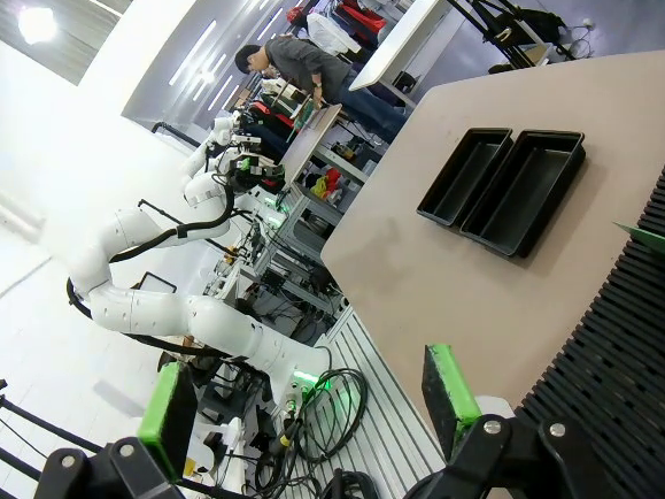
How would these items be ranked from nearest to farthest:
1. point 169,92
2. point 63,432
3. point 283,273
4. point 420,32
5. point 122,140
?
point 63,432 → point 420,32 → point 283,273 → point 122,140 → point 169,92

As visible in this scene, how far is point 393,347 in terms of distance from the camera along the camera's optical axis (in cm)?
63.3

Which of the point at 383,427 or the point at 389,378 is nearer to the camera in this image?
the point at 383,427

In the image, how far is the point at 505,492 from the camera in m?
0.32

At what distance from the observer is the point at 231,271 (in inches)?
109.42

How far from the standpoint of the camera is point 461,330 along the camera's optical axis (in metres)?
0.52

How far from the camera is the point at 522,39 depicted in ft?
7.22

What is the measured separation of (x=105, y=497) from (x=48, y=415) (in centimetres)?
306.8

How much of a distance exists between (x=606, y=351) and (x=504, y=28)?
6.237 feet

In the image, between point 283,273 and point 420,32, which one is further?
point 283,273

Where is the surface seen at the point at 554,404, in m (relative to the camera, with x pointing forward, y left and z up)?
(0.316, -0.197, -0.136)

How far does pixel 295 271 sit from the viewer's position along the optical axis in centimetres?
299.8

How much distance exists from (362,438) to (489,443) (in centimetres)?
79.6

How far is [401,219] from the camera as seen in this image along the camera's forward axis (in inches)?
33.65

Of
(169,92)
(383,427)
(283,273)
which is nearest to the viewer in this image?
(383,427)

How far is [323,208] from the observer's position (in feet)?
8.57

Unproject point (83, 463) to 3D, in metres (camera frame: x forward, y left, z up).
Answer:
(0.079, 0.061, -0.052)

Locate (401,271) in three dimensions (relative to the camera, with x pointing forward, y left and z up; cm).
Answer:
(74.0, -12.4, -4.0)

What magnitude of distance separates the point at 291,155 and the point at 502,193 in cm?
255.9

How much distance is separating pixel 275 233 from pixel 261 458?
168.4cm

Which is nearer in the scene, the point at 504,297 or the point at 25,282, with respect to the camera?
the point at 504,297

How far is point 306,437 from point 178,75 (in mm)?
4925

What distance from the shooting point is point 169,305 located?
0.88 meters
